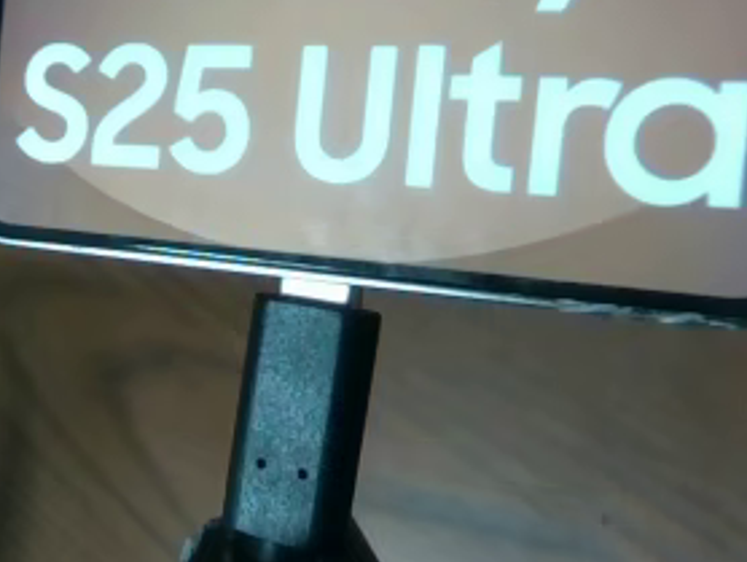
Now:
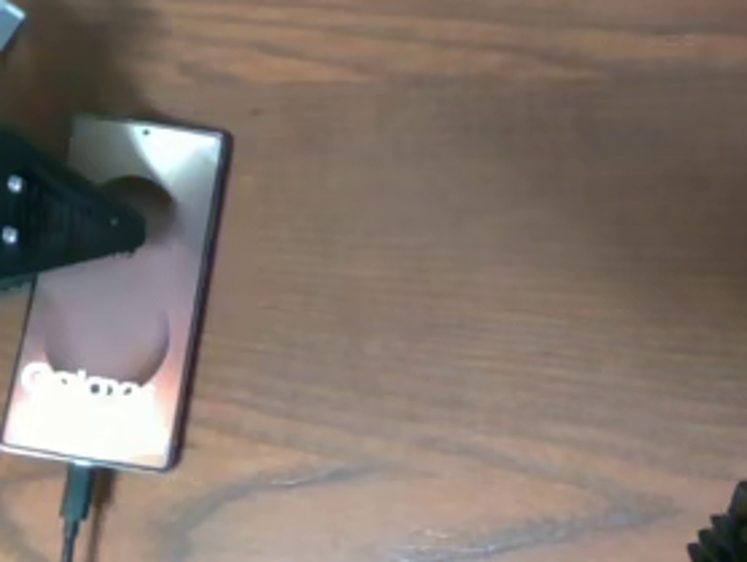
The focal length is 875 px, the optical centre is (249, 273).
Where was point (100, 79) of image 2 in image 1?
out of view
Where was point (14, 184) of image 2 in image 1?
hidden
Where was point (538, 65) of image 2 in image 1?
out of view
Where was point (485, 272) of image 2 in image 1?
out of view
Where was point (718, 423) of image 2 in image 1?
out of view
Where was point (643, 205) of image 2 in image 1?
out of view
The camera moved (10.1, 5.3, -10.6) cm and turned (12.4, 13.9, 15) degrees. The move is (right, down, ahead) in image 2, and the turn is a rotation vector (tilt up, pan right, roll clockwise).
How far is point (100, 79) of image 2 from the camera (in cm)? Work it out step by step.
In image 1: out of view, so can't triangulate
Depth by eye ≈ 46.8 cm
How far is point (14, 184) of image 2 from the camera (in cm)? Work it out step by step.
In image 1: hidden, so can't triangulate
Depth by eye ≈ 34.2 cm
